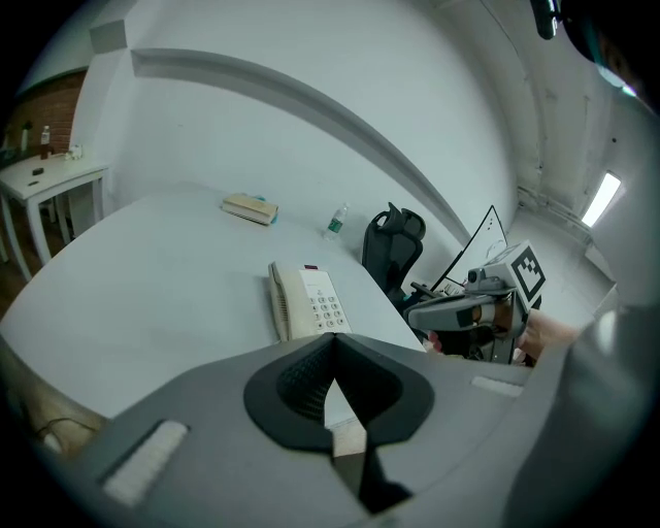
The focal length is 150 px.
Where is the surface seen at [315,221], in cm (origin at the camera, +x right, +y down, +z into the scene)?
(-12.1, -28.5, 108.5)

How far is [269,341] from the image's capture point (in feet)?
0.839

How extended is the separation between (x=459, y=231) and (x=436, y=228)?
1.663 feet

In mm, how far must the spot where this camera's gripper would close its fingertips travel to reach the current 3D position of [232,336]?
228

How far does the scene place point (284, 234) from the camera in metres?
0.671

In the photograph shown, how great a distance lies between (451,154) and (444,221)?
2.443ft

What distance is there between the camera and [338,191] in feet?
3.604

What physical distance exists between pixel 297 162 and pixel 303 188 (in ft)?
0.584

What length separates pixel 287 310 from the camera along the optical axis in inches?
10.64

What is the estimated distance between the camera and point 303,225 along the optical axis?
2.945ft

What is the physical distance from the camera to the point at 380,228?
0.774m

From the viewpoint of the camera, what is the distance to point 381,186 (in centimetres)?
117.2

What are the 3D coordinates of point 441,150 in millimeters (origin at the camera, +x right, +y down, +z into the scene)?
(968, -983, 1031)

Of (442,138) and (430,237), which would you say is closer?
(442,138)

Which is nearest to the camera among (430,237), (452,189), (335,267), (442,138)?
(335,267)

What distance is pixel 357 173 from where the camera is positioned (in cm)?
107.2

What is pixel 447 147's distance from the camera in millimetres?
1034

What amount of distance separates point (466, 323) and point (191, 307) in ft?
1.343

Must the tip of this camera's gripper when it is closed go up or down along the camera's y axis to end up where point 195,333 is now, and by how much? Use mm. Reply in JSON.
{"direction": "down", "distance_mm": 65}

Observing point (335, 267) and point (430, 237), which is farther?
point (430, 237)

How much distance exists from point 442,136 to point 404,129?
1.543 feet

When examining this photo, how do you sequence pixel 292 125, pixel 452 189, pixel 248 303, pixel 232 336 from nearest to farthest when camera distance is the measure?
pixel 232 336, pixel 248 303, pixel 292 125, pixel 452 189

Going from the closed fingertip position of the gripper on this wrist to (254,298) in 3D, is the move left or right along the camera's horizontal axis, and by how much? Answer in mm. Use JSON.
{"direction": "left", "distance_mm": 181}

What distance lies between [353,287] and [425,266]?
1636 mm

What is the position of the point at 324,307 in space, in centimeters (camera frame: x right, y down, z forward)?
(-1.7, 10.3, 33.4)

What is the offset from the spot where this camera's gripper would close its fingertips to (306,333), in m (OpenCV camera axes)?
(-0.053, 0.075, 0.149)

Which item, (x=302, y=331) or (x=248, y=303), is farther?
(x=248, y=303)
